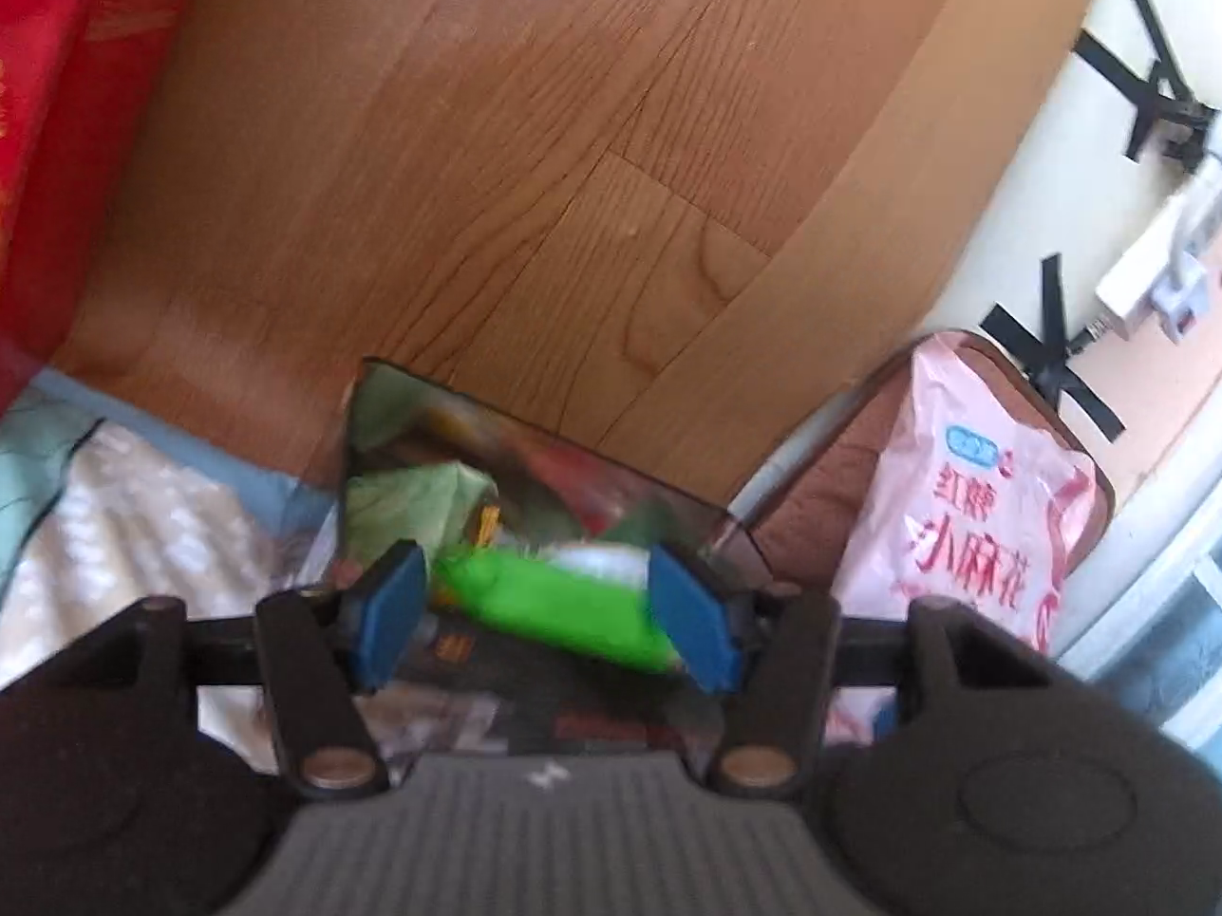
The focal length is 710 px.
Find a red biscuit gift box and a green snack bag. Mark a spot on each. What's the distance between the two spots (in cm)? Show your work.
Red biscuit gift box: pixel (5, 152), depth ≈ 15.0 cm
Green snack bag: pixel (527, 598), depth ≈ 18.4 cm
Offset across the image ≈ 19.5 cm
Depth offset = 18.4 - 15.0 = 3.4 cm
Distance = √(offset across the image² + depth offset²) = √(19.5² + 3.4²) = 19.8 cm
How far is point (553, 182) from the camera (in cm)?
28.1
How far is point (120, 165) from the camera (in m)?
0.241
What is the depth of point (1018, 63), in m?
0.265
